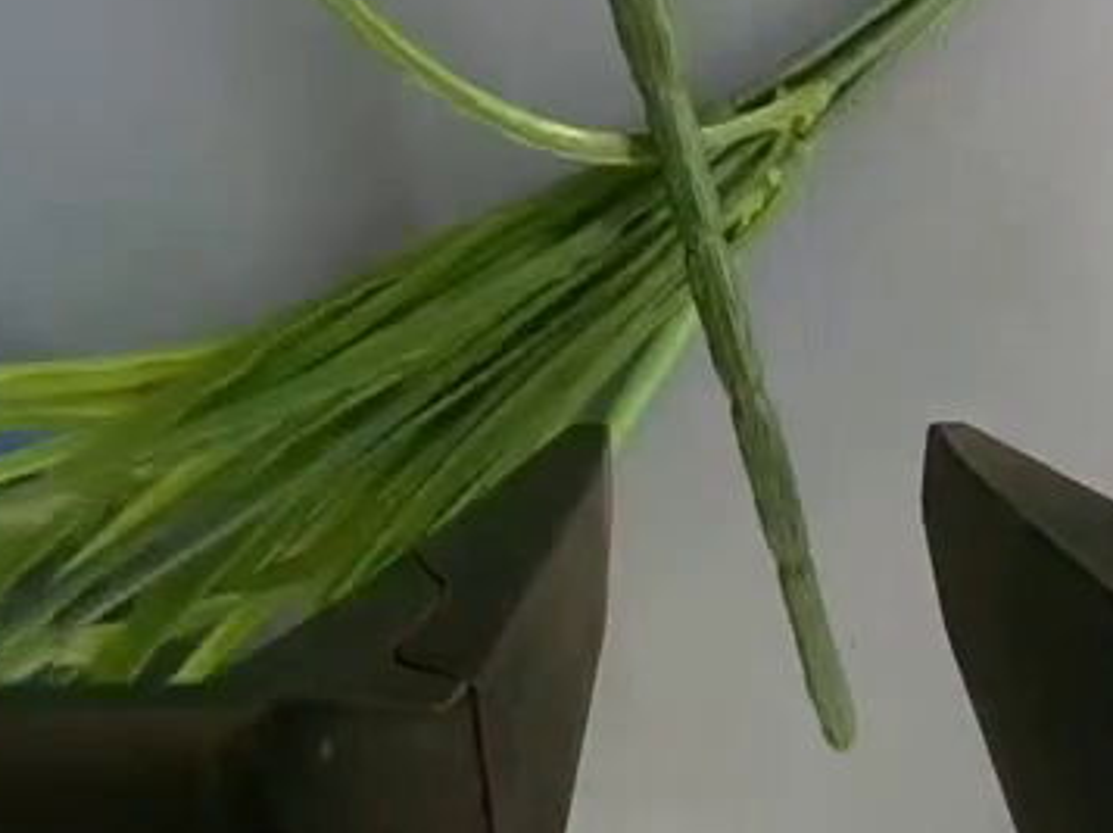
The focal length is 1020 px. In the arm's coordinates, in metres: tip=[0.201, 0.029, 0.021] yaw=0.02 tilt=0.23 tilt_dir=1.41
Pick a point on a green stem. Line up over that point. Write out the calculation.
Green stem: at (709, 285)
Going straight down, the gripper lands at: (759, 399)
Offset right in the image ≈ -0.008 m
Offset up in the image ≈ 0.016 m
Image right, in the arm's axes = (cos(yaw), sin(yaw)) = (cos(0.02), sin(0.02)) = (1.000, 0.020)
Image up, in the arm's axes = (-sin(yaw), cos(yaw)) = (-0.020, 1.000)
Move = offset right × image right + offset up × image up = -0.008 × (1.000, 0.020) + 0.016 × (-0.020, 1.000) = (-0.008, 0.016) m
Goal = tip + move = (0.201, 0.029) + (-0.008, 0.016) = (0.193, 0.045) m
Distance to move = √((-0.008)² + 0.016²) = 0.018 m
Lined up to begin with (within 0.02 m)? 0.018 < 0.02, so yes
